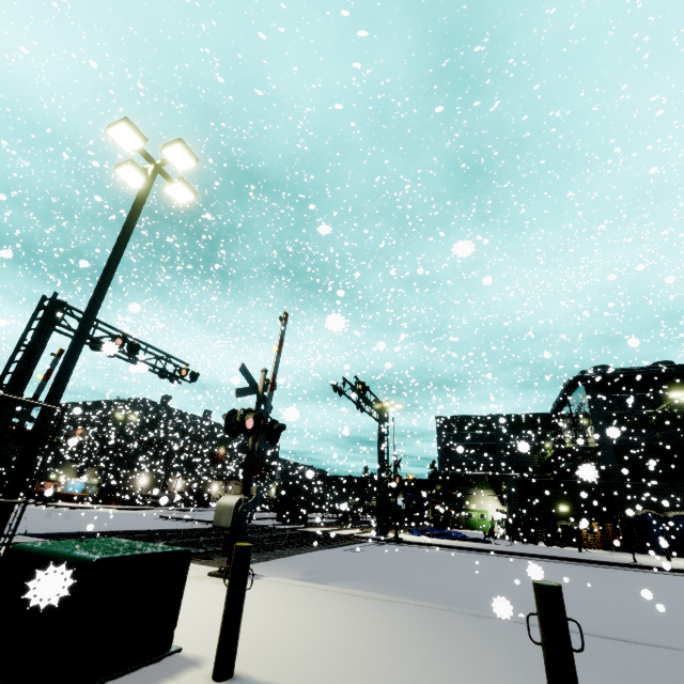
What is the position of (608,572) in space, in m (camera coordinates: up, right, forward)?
(-10.37, 12.01, 15.40)

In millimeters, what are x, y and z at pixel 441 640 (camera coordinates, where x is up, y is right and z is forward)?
(-4244, 1420, 4859)

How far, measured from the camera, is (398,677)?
3691 mm

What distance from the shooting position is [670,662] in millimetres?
4691

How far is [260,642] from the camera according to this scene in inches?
171

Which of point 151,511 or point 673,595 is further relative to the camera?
point 151,511

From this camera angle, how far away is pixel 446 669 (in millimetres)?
3949

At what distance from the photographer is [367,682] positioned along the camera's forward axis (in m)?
3.55

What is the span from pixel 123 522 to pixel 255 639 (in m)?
24.7

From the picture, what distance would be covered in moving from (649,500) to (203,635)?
36377 millimetres

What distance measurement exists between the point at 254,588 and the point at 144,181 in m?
10.1

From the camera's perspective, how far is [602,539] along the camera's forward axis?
26016 millimetres

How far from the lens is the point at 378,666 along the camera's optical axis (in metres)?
3.94

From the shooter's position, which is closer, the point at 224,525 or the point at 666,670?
the point at 666,670

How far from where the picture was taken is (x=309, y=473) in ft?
18.9

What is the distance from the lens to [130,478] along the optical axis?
48.0 metres

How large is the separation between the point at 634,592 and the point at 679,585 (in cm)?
438

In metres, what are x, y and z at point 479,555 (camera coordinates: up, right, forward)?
(-11.53, 7.43, 18.50)

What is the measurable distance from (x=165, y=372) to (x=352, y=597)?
16.3 metres

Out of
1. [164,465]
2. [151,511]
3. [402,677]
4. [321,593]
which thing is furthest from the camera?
[164,465]

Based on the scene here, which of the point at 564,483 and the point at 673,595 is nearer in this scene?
the point at 673,595

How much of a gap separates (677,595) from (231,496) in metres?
14.5

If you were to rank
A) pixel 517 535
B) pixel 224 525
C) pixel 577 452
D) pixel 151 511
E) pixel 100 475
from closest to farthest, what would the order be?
pixel 224 525 < pixel 517 535 < pixel 577 452 < pixel 151 511 < pixel 100 475
